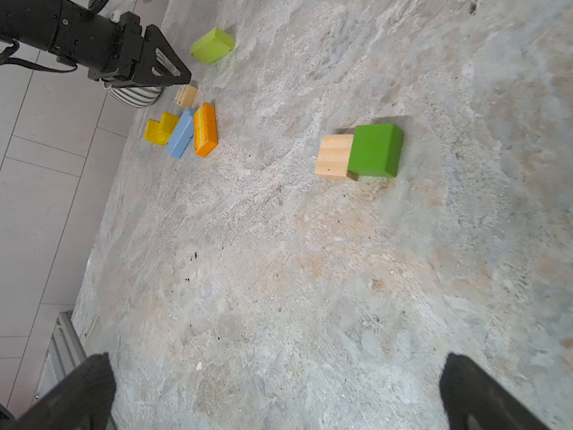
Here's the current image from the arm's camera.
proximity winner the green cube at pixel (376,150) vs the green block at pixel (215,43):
The green cube
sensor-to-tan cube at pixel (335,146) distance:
254mm
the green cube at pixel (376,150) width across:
32mm
